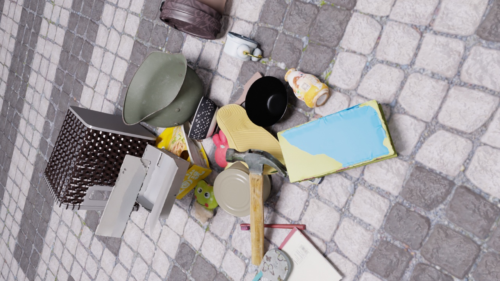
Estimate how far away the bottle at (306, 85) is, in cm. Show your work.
Endpoints: (286, 72), (325, 102)
Real span ≈ 11.3 cm
Apparent span = √((325 - 286)² + (102 - 72)²) = 49 px
Focal length ≈ 360 px
Distance from the camera = focal length · real span / apparent span = 360 · 11.3 / 49 = 83.0 cm
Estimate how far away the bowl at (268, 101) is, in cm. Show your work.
Endpoints: (265, 76), (265, 127)
Real span ≈ 12.7 cm
Apparent span = 127 - 76 = 51 px
Distance from the camera = focal length · real span / apparent span = 360 · 12.7 / 51 = 89.6 cm
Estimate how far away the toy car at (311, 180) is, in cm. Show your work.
Endpoints: (286, 175), (322, 181)
Real span ≈ 8.6 cm
Apparent span = √((322 - 286)² + (181 - 175)²) = 36 px
Distance from the camera = focal length · real span / apparent span = 360 · 8.6 / 36 = 86.0 cm
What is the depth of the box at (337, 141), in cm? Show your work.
Endpoints: (282, 156), (388, 127)
Real span ≈ 23.1 cm
Apparent span = √((388 - 282)² + (156 - 127)²) = 110 px
Distance from the camera = focal length · real span / apparent span = 360 · 23.1 / 110 = 75.6 cm
